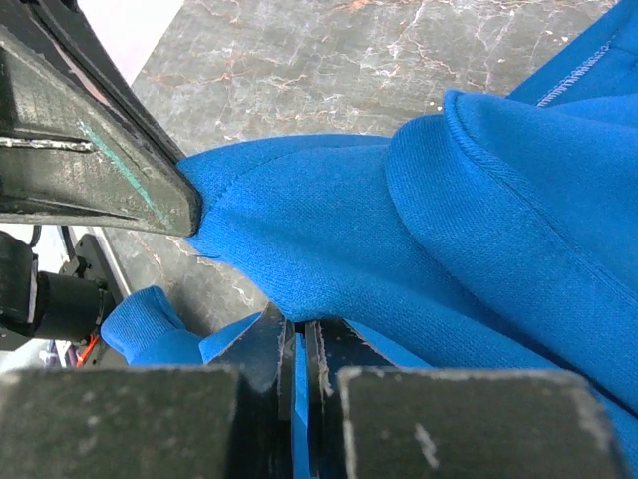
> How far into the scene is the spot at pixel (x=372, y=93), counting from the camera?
Estimated at 32.0 cm.
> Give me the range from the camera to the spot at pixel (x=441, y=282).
It's 12.0 cm away.
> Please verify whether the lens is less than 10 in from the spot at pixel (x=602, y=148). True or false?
True
